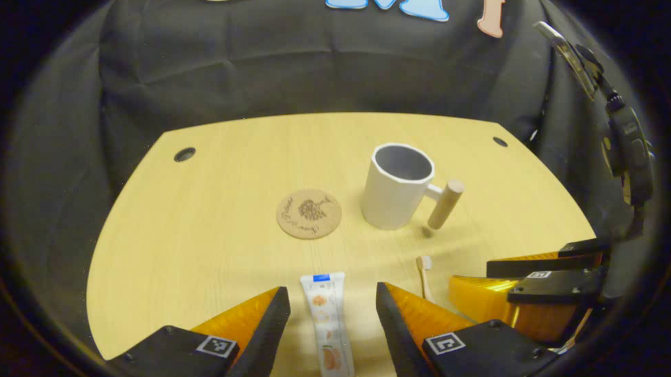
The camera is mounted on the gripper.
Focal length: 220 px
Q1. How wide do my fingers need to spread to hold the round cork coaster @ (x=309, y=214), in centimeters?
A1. Looks like 8.9 cm.

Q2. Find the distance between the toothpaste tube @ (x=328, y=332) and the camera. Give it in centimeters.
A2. Depth: 16.9 cm.

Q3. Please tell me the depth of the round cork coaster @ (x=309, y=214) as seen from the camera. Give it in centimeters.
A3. Looks like 29.0 cm.

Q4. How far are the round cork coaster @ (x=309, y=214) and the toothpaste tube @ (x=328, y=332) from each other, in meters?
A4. roughly 0.173 m

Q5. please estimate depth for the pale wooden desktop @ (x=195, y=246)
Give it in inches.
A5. It's about 9.8 in away.

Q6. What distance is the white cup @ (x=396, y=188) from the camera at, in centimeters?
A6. 21.9 cm, roughly.

